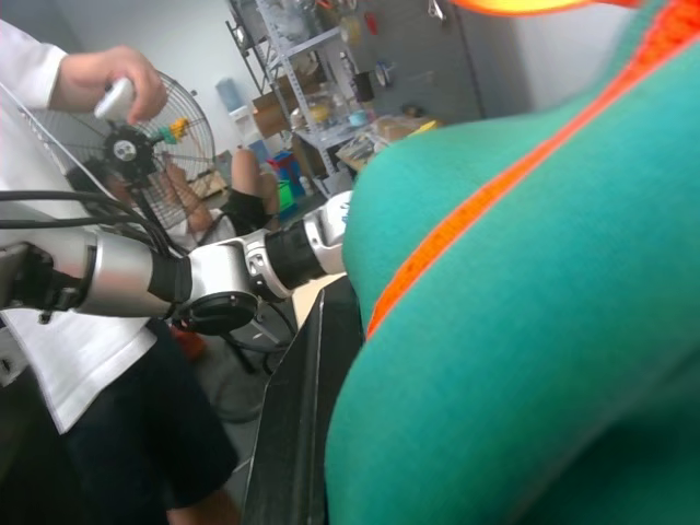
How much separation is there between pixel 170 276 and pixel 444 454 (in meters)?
0.338

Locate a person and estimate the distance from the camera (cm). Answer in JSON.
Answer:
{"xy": [55, 372], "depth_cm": 59.0}

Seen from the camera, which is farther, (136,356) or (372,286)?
(136,356)

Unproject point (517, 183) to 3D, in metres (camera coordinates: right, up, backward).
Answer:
(0.021, 0.010, -0.053)

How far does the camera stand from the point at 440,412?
0.162 feet

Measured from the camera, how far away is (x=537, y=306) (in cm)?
4.8

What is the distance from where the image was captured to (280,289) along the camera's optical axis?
0.368 m

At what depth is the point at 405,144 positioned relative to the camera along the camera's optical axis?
0.273ft

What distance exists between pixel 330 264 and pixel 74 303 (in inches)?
7.60

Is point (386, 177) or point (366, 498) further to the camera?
point (386, 177)

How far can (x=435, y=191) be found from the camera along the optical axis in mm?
66

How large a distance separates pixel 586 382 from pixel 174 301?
1.142 feet

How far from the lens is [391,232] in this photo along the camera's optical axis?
6.8cm

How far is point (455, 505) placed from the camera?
0.049 metres

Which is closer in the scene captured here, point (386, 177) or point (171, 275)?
point (386, 177)

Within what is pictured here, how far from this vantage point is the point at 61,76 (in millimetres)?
609

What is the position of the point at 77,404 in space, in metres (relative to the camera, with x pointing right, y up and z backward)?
(-0.376, -0.199, -0.600)

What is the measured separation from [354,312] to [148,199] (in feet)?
3.665
